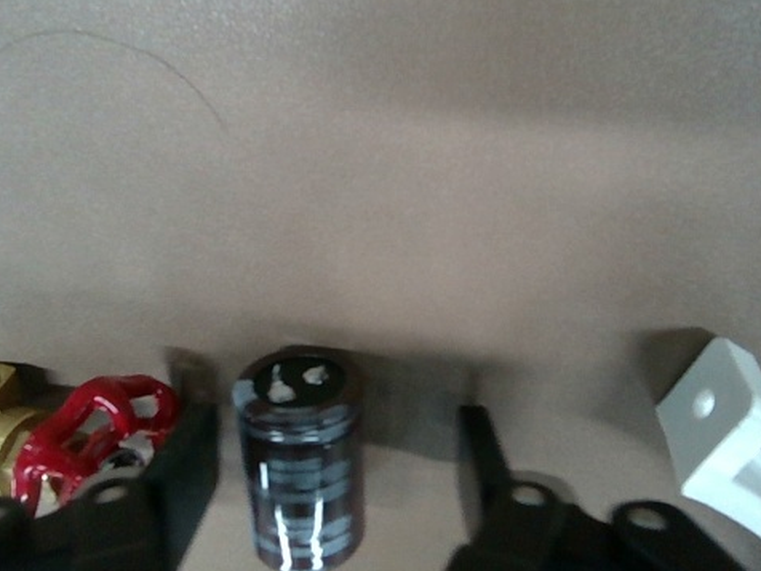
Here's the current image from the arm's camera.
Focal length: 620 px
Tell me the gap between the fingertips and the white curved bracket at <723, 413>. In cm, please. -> Around 9.3 cm, I'd say.
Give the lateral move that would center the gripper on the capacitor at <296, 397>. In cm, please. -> Roughly 0.7 cm left for the capacitor at <296, 397>.
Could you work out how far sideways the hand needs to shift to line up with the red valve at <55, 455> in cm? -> 5.8 cm left to line up with the red valve at <55, 455>.
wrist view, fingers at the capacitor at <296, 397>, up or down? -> Shift up, then it points at the capacitor at <296, 397>.
